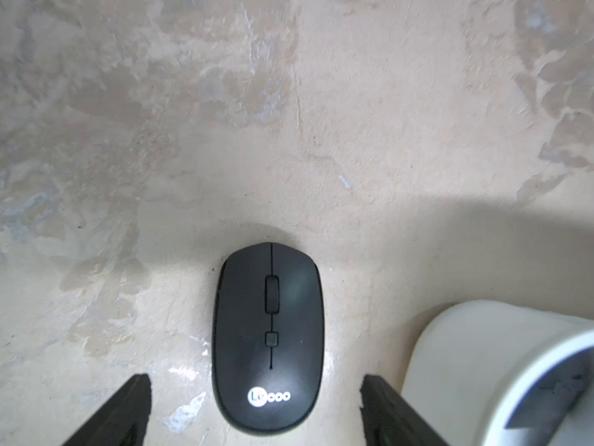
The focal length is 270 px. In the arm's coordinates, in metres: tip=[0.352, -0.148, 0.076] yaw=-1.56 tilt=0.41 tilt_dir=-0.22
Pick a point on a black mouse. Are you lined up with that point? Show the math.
Black mouse: pixel (268, 334)
Where the gripper would land: (254, 345)
Error right in the image ~ 0.006 m
Error up in the image ~ 0.004 m
Image right, in the arm's axes = (cos(yaw), sin(yaw)) = (cos(-1.56), sin(-1.56)) = (0.011, -1.000)
Image up, in the arm's axes = (-sin(yaw), cos(yaw)) = (1.000, 0.011)
Move = error right * image right + error up * image up = 0.006 * (0.011, -1.000) + 0.004 * (1.000, 0.011) = (0.004, -0.006) m
Goal = tip + move = (0.352, -0.148) + (0.004, -0.006) = (0.356, -0.154) m
Length of the move = sqrt(0.004**2 + (-0.006)**2) = 0.007 m
Lined up (within 0.02 m)? 0.007 < 0.02, so yes
